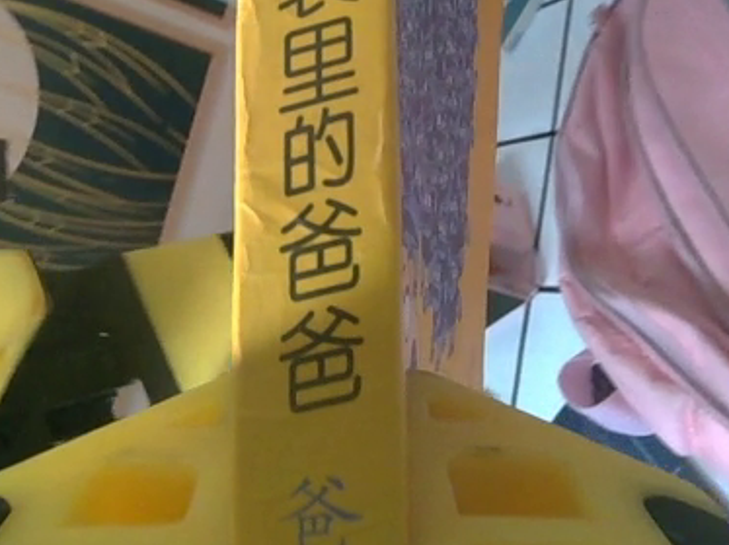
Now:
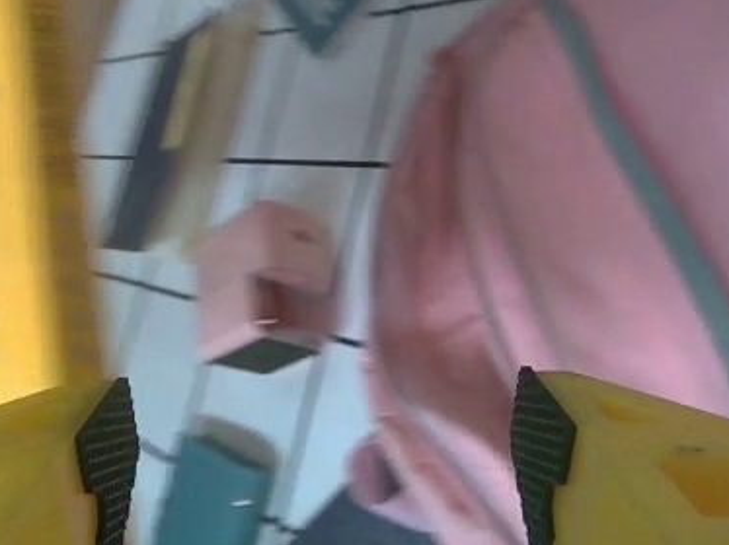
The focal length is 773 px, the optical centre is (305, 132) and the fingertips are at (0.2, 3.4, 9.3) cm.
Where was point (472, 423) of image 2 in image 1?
[663, 303]
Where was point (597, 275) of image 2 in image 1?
out of view
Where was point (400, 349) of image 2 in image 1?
[594, 257]
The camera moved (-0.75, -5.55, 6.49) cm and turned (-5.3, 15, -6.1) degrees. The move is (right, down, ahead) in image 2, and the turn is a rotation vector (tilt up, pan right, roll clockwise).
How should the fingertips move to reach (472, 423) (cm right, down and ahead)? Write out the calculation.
In image 1: (663, 303)
Lens distortion: small
Without the rotation = (663, 303) rotated by (5.3, -15, 6.1) degrees = (421, 242)
Shift in y = 242 - 423 = -181 px
Pixels from centre = 242 - 132 = 110 px
Depth = (focal length * move down - pixels from centre * move ahead) / shift = (773 * (-5.55) - 110 * 6.49) / (-181) = (-4290.15 - 713.9) / (-181) = -5004.05 / (-181) = 27.6 cm
Right of the camera = (x - centre x) * depth / focal length = (472 - 305) * 27.6 / 773 = 6.0 cm
Down from the camera = (y - centre y) * depth / focal length = (423 - 132) * 27.6 / 773 = 10.4 cm
Offset = (right, down, depth) - fingertips = (6.0, 10.4, 27.6) - (0.2, 3.4, 9.3) = (5.8, 7.0, 18.3) cm
Would the fingertips close on that exact spot? no
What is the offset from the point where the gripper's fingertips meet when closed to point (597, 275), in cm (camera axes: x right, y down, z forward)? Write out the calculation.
In image 1: out of view, so can't triangulate
Depth ~ 26.9 cm
Right of the camera = (x - centre x) * depth / focal length = (597 - 305) * 26.9 / 773 = 10.2 cm
Down from the camera = (y - centre y) * depth / focal length = (275 - 132) * 26.9 / 773 = 5.0 cm
Offset = (right, down, depth) - fingertips = (10.2, 5.0, 26.9) - (0.2, 3.4, 9.3) = (10.0, 1.6, 17.6) cm
Would the fingertips close on that exact spot? no
